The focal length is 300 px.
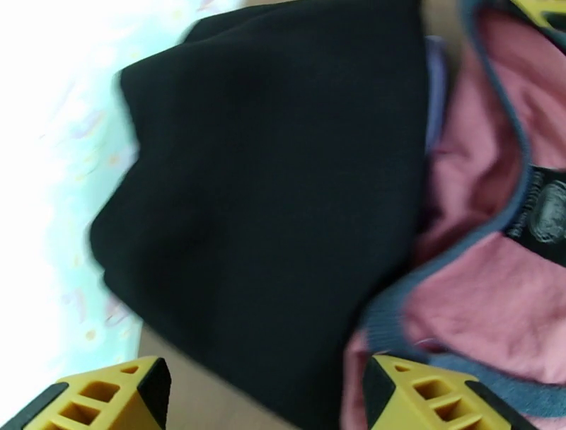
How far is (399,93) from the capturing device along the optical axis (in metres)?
0.102

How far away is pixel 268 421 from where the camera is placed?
172 mm

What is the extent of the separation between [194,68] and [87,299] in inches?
8.73

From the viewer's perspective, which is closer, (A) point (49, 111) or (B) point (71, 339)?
(A) point (49, 111)

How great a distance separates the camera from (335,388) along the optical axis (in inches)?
4.29

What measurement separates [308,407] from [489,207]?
11.7cm

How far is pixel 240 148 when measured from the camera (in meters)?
0.137

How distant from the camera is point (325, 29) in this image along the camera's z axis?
4.60 inches

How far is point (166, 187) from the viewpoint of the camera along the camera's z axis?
0.511 ft

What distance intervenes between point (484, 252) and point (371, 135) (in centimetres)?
6.6

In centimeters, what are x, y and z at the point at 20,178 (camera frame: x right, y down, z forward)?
(-18.6, -3.3, 15.7)

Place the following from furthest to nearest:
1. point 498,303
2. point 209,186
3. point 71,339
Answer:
1. point 71,339
2. point 209,186
3. point 498,303

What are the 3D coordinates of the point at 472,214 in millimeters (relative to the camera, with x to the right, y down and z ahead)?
(84, -4, 102)

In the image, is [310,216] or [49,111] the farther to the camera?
[49,111]

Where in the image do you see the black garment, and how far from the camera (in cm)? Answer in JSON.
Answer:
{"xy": [269, 176], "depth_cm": 12.9}

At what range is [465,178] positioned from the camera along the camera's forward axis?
10.4cm

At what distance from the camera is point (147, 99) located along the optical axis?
163 mm

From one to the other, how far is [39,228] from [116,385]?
188mm
